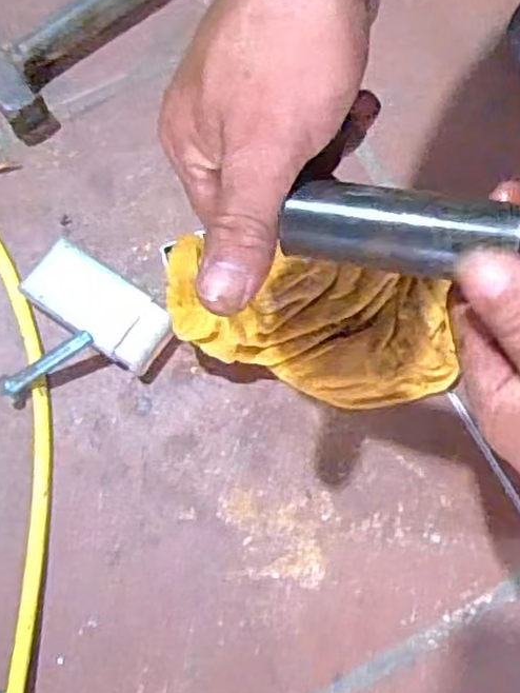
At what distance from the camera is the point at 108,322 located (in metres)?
0.42

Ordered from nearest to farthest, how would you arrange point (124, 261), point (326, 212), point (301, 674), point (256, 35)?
point (256, 35) → point (326, 212) → point (301, 674) → point (124, 261)

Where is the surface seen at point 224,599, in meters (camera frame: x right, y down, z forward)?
(-0.020, 0.141, 0.405)

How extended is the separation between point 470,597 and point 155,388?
0.22 m

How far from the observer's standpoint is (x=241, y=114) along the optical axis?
23.2 cm

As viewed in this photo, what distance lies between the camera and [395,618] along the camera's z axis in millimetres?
403

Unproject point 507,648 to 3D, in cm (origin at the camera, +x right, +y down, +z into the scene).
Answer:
(13.6, 16.5, 39.9)

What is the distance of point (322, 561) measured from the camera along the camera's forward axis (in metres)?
0.41

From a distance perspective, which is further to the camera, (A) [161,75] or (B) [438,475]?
(A) [161,75]

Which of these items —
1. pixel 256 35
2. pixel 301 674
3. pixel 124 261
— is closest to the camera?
pixel 256 35

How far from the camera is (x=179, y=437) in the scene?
0.43 meters

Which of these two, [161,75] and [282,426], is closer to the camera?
[282,426]

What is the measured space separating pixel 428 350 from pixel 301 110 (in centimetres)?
22.2

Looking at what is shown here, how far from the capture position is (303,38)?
221 mm

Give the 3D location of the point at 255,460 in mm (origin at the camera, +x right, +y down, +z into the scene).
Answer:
(-3, 68, 426)

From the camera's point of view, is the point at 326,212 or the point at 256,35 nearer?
the point at 256,35

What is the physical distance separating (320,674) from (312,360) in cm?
17.2

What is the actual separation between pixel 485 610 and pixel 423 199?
0.869ft

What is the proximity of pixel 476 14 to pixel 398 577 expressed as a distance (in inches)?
15.09

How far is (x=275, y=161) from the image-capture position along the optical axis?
236 millimetres

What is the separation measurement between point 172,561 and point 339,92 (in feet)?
0.94

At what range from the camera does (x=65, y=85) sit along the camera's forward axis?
48.4 centimetres

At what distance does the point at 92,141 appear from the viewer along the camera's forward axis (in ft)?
1.57
